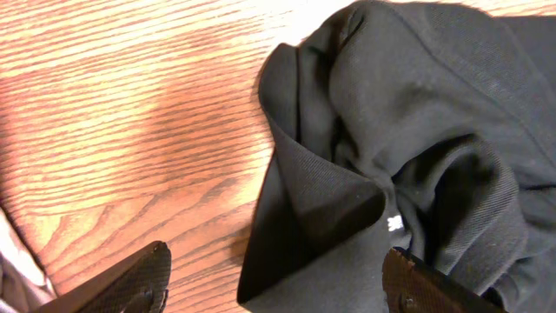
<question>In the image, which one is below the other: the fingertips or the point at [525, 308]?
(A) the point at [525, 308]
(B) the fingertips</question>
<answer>(A) the point at [525, 308]</answer>
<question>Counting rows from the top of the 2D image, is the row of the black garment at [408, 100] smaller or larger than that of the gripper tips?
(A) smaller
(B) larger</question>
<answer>(A) smaller</answer>
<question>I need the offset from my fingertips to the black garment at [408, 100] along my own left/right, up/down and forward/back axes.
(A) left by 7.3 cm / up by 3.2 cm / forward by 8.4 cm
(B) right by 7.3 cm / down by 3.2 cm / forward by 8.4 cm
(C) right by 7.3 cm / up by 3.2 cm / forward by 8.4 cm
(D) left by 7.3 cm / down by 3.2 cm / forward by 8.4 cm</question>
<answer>(C) right by 7.3 cm / up by 3.2 cm / forward by 8.4 cm</answer>
